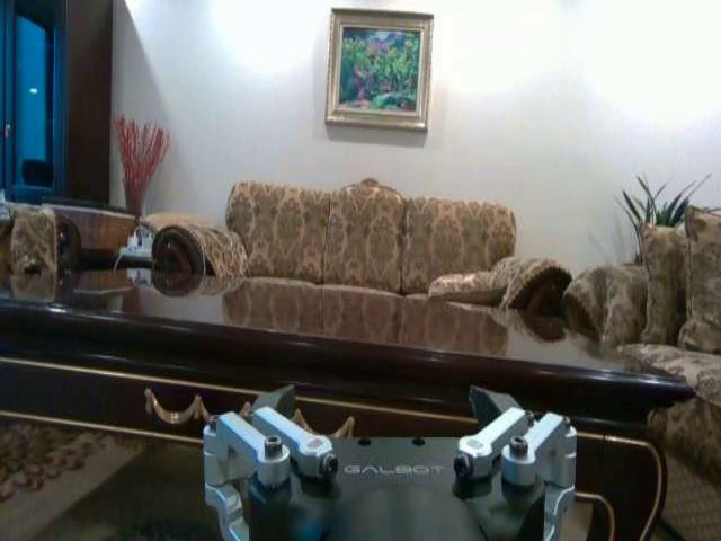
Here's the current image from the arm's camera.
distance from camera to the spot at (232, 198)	268 cm.
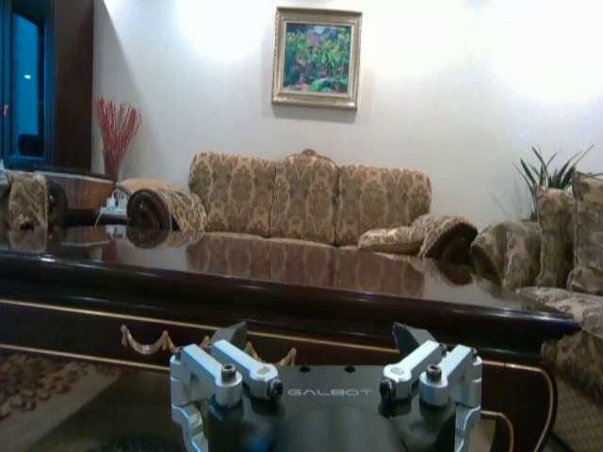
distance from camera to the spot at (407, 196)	254 cm.
